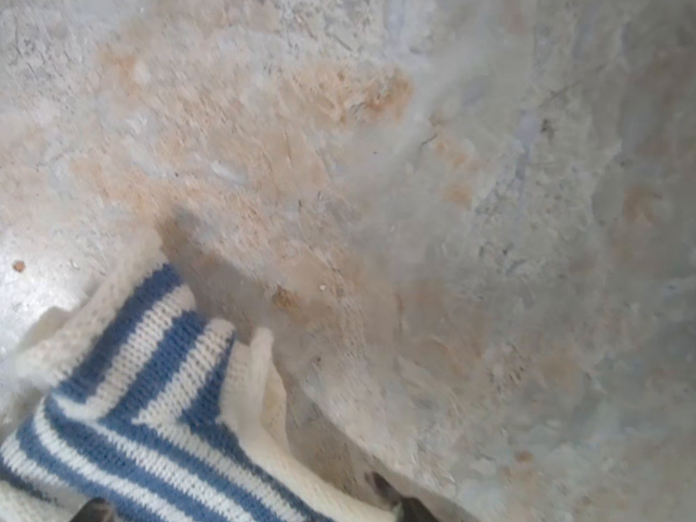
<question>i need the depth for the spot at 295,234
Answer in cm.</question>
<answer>12.9 cm</answer>
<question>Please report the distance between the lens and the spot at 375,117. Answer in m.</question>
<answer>0.129 m</answer>
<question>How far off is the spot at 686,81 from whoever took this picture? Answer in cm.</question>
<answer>14.3 cm</answer>
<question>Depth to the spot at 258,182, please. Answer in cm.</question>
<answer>12.5 cm</answer>
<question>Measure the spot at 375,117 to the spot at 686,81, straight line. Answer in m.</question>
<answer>0.083 m</answer>
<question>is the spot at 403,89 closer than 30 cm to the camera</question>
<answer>yep</answer>
